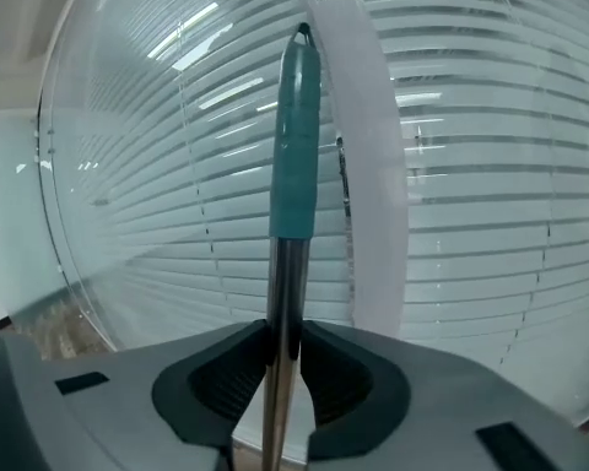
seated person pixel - Not in frame.
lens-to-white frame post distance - 11.5 centimeters.
